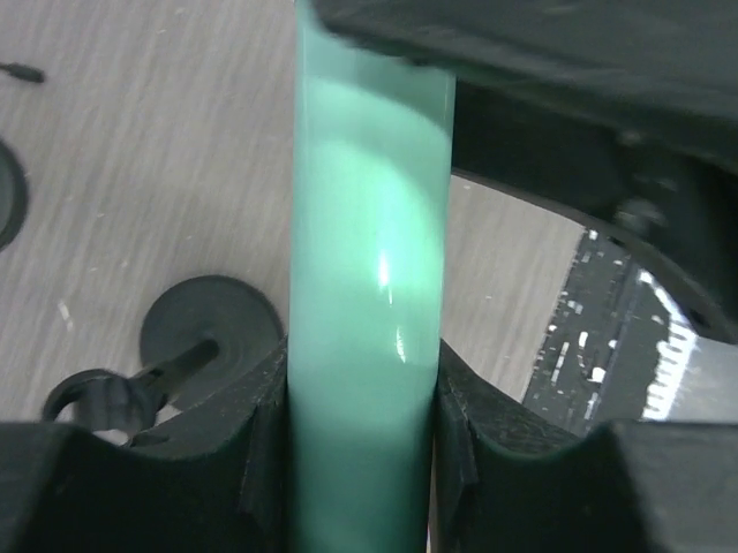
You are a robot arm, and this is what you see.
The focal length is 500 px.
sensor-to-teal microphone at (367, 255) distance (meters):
0.091
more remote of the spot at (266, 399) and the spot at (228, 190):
spot at (228, 190)
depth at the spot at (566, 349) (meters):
0.422
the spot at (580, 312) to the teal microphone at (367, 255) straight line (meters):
0.378
